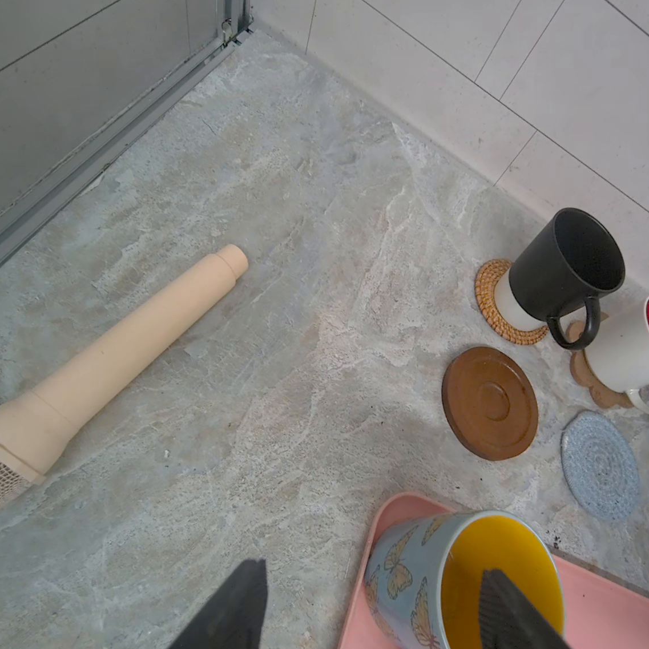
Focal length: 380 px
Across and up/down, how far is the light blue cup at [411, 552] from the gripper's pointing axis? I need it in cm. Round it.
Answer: Move the gripper 3 cm right and 12 cm down.
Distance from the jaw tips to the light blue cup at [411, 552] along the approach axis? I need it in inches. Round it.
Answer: Roughly 4 in.
